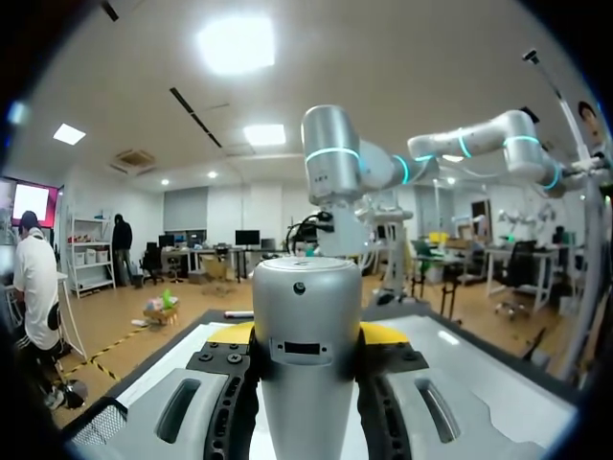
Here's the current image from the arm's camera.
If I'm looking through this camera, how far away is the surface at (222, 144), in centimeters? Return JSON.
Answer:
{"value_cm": 302}
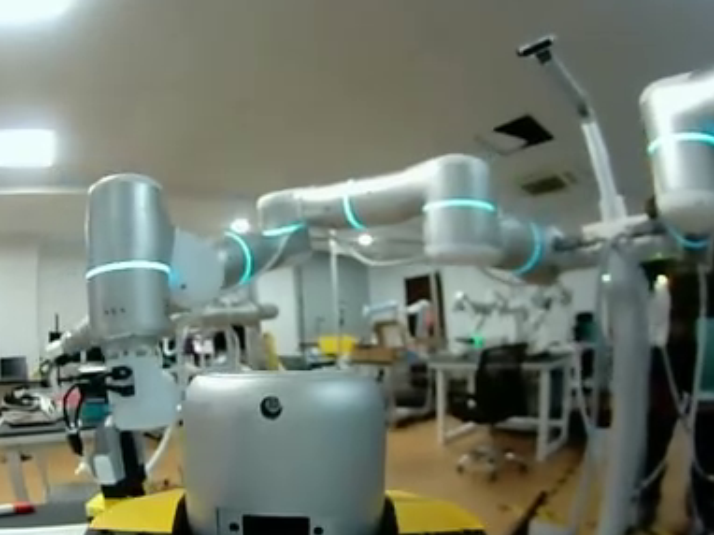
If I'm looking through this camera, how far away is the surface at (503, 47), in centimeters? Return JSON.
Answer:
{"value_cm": 203}
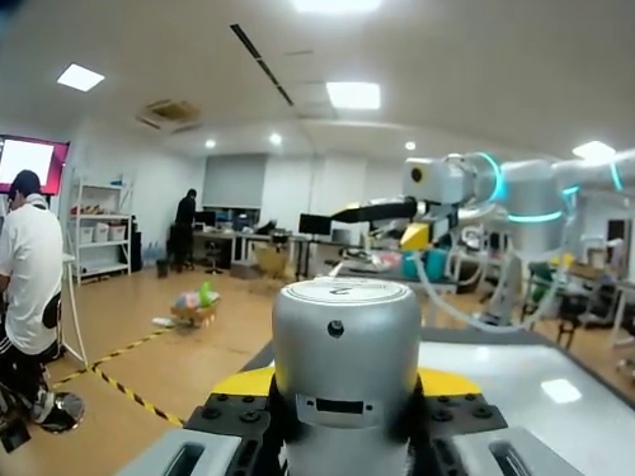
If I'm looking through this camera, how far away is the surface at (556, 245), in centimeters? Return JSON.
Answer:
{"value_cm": 31}
